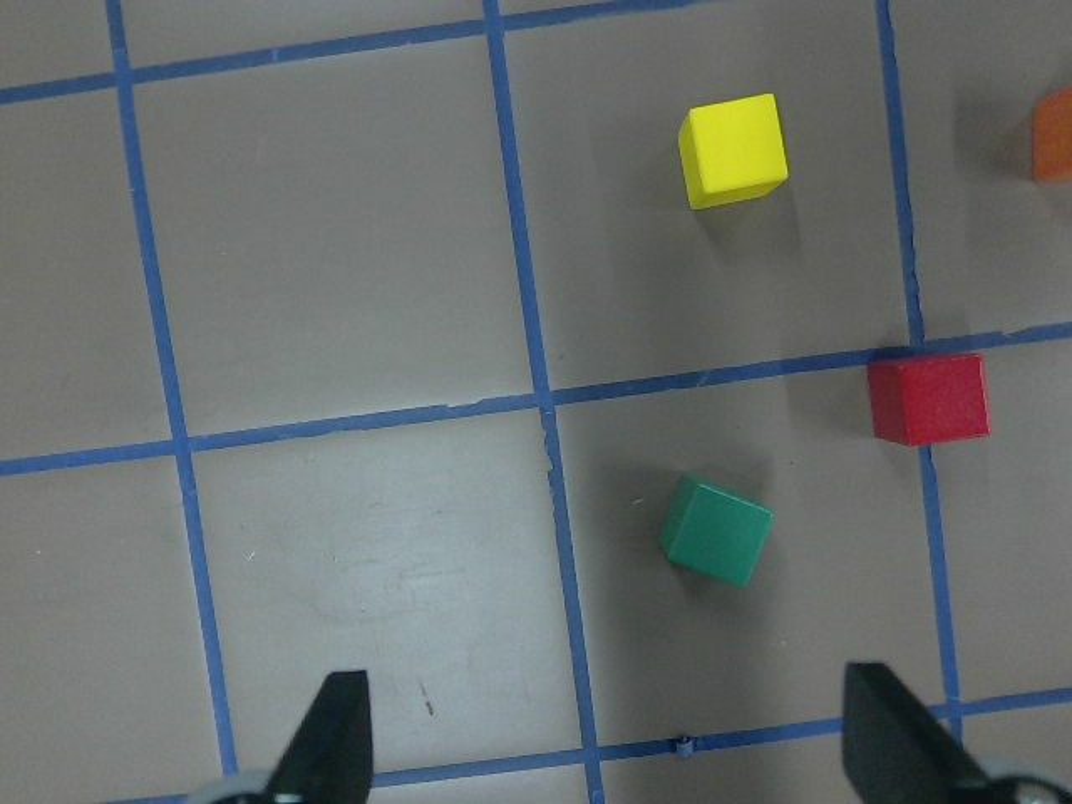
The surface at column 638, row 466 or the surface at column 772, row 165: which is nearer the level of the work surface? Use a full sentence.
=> The one that's lower is the surface at column 638, row 466.
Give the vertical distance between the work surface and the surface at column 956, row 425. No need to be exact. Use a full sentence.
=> Relative to the work surface, the height of the surface at column 956, row 425 is 0.05 metres.
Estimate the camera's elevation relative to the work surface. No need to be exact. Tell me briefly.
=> The lens's height over the work surface is 0.50 metres.
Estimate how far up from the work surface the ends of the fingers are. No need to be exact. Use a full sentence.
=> To bring its tips level with the work surface, the hand must descend 0.34 metres.
